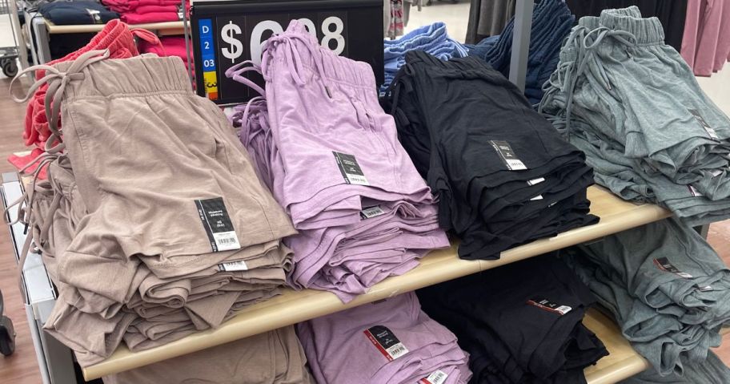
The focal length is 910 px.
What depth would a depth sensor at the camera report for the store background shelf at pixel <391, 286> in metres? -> 1.41 metres
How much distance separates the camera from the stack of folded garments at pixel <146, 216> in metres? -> 1.27 metres
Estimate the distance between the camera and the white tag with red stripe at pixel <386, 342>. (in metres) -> 1.55 metres
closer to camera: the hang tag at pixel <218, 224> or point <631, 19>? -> the hang tag at pixel <218, 224>
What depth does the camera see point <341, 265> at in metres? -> 1.39 metres
